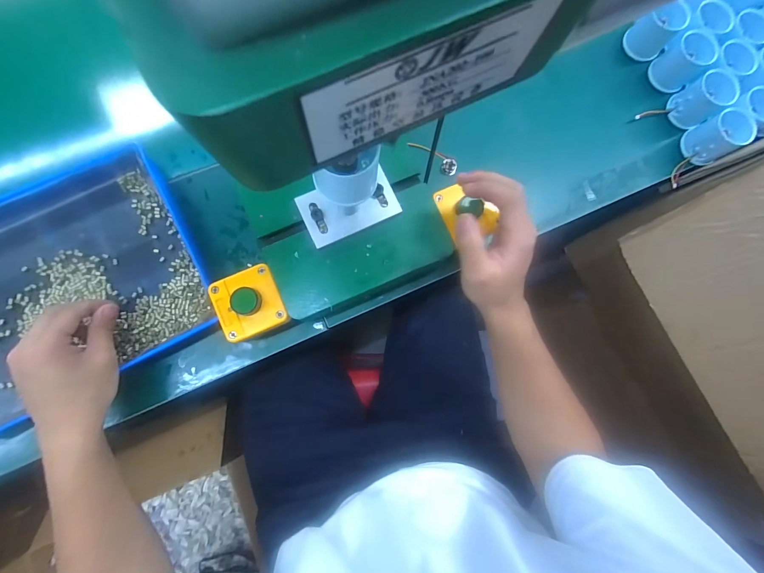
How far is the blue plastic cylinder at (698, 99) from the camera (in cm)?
46.1
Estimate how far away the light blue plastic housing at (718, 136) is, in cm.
45.2
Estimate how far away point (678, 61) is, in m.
0.44
